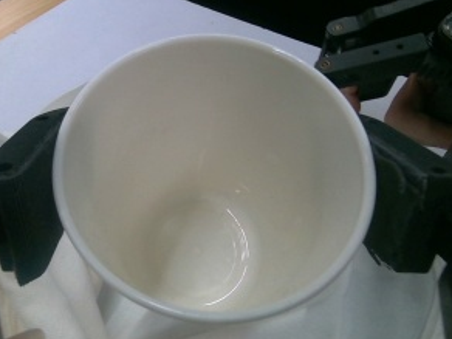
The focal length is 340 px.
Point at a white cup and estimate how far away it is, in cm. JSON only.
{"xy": [214, 175], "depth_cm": 14.8}
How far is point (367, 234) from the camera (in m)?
0.089
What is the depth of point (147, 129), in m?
0.120
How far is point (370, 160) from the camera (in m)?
0.082
